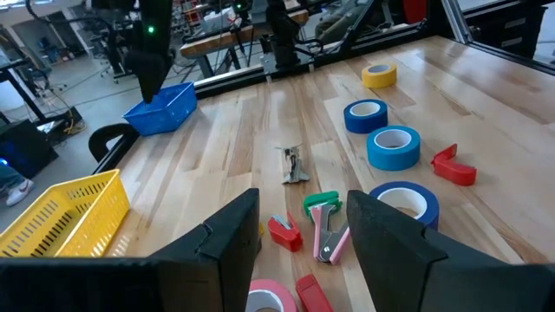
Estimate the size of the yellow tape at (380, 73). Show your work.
Actual size ≈ 5.9 cm
Edges: (361, 77), (395, 74)
Apparent size = sqrt((395 - 361)^2 + (77 - 74)^2) = 34 px
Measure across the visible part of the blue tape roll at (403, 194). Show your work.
Actual size ≈ 5.6 cm
Edges: (383, 183), (438, 214)
Apparent size = sqrt((438 - 383)^2 + (214 - 183)^2) = 63 px
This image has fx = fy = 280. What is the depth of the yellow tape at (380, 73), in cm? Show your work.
Depth = focal length * actual size / apparent size = 280 * 5.9 / 34 = 48.6 cm
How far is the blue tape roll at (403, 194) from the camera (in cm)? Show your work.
Depth = focal length * actual size / apparent size = 280 * 5.6 / 63 = 24.9 cm
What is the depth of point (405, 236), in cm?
6.9
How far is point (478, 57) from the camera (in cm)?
51.4
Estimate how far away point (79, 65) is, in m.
4.764
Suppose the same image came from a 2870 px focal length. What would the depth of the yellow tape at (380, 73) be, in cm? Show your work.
Depth = focal length * actual size / apparent size = 2870 * 5.9 / 34 = 498.0 cm
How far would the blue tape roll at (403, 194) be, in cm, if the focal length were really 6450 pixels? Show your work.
Depth = focal length * actual size / apparent size = 6450 * 5.6 / 63 = 573.3 cm
